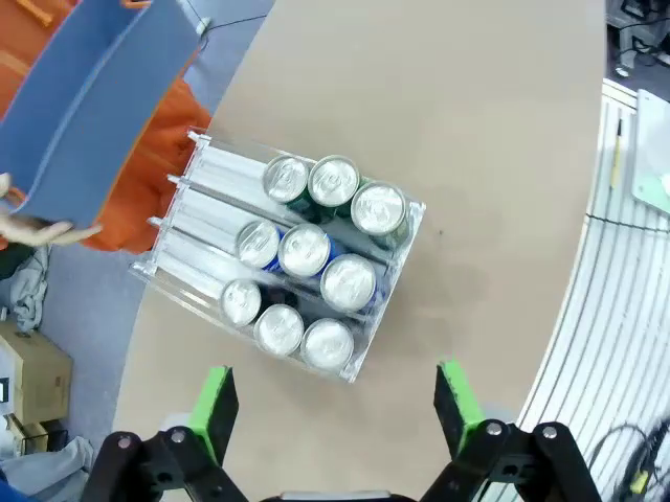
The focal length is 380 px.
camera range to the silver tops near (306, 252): 14.4 inches.
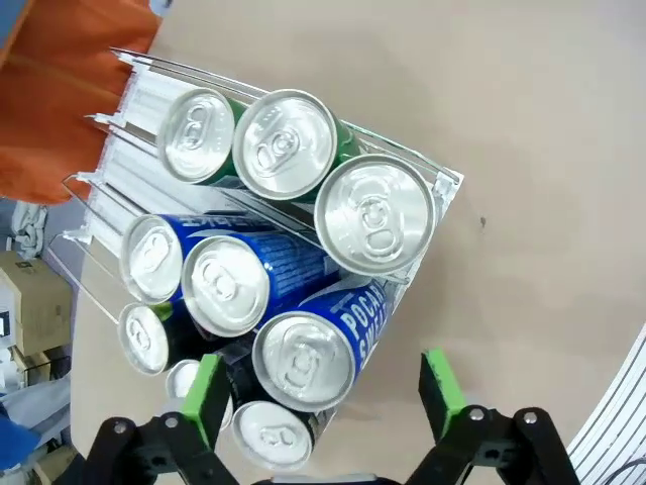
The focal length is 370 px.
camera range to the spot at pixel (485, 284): 10.7 inches.
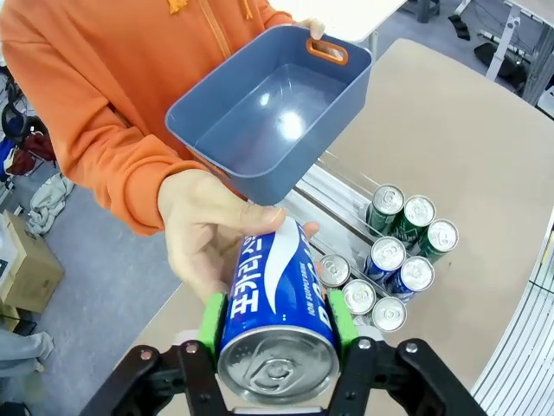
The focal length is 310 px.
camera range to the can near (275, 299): 4.7 inches.
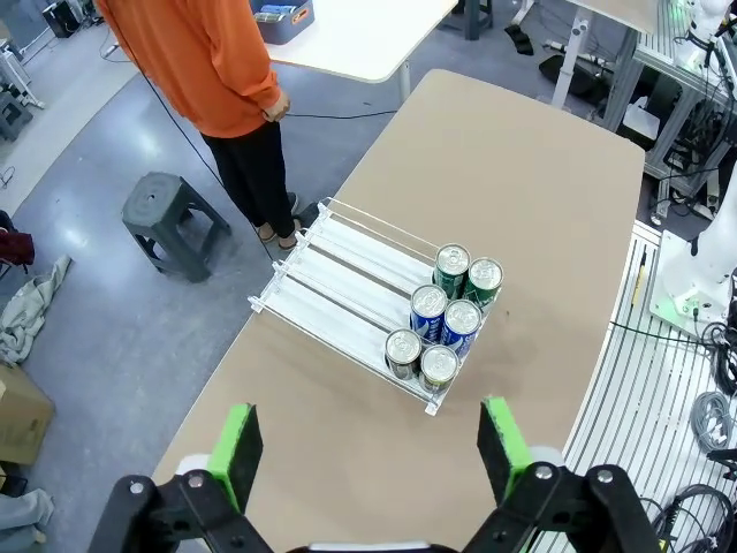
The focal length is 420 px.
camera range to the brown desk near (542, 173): 32.5 inches.
